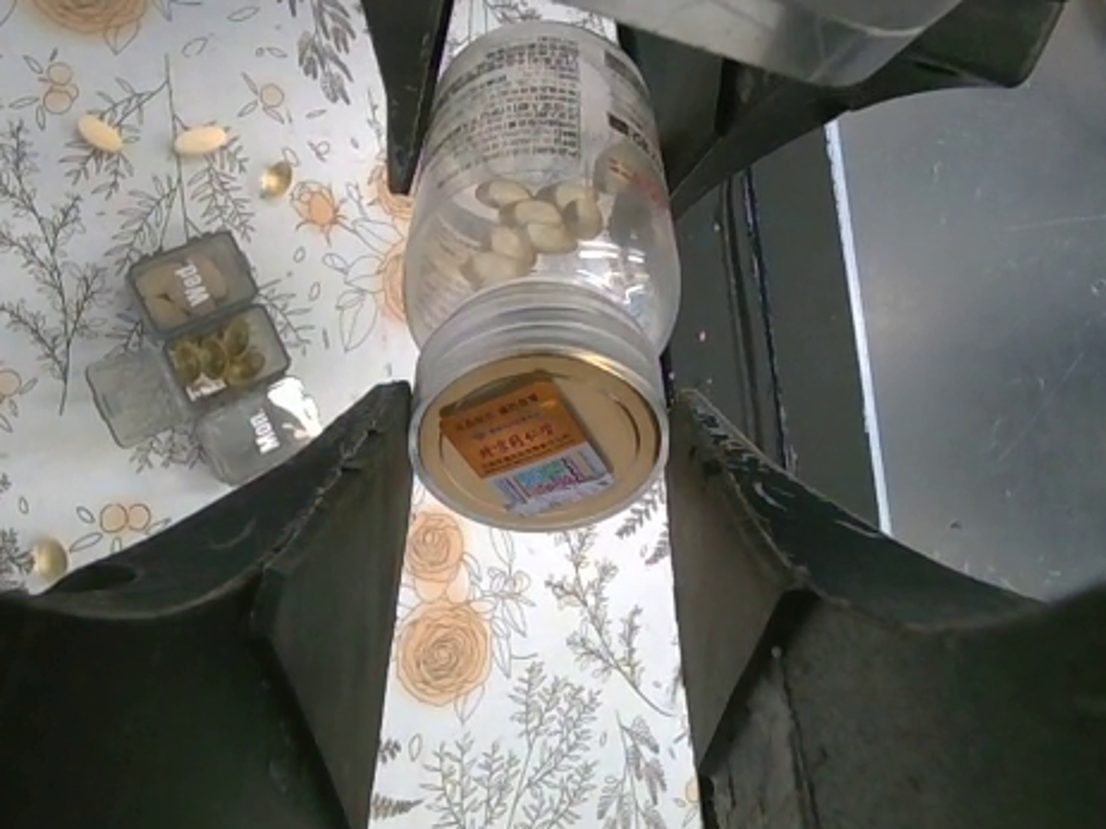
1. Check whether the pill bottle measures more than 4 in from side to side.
no
